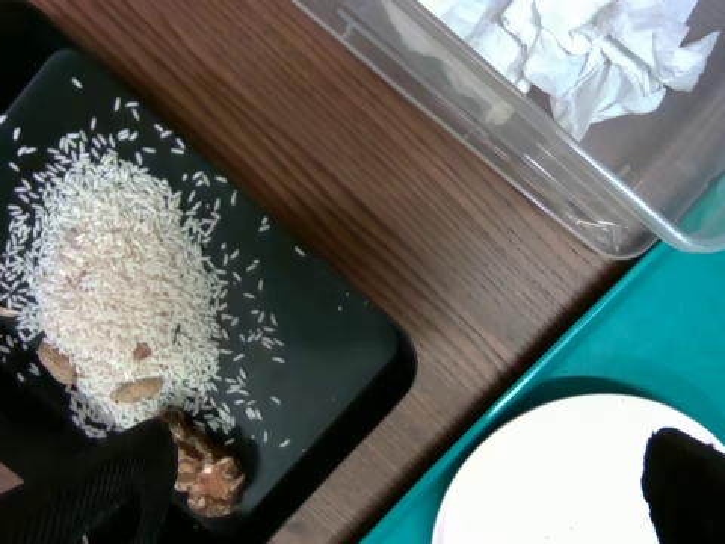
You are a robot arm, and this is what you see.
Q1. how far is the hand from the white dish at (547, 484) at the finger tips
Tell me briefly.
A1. 9.1 inches from the fingertips.

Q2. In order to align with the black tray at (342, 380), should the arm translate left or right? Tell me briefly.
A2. Should be left.

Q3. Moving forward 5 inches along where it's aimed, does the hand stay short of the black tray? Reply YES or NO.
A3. YES.

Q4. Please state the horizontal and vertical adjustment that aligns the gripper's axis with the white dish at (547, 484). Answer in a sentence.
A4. To center the white dish at (547, 484) on the tool axis, the gripper moves 3.2 inches right and 6.7 inches down.

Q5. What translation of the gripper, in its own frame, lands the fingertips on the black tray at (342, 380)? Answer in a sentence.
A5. Move the gripper 1.6 inches left, 4.3 inches down and 6.3 inches forward.

